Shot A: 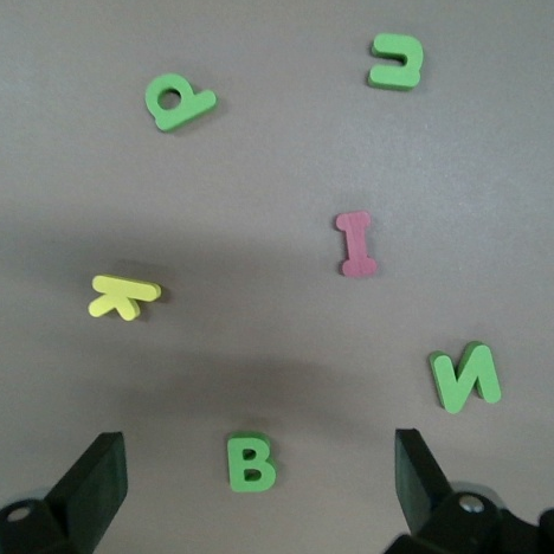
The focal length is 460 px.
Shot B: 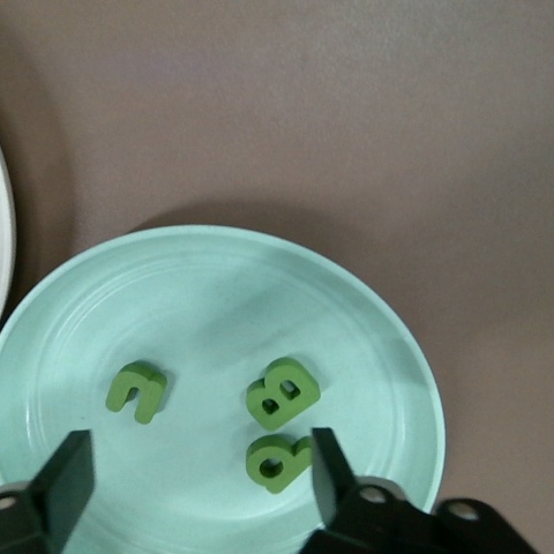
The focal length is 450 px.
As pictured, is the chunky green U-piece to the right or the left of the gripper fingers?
left
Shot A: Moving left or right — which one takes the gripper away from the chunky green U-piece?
left
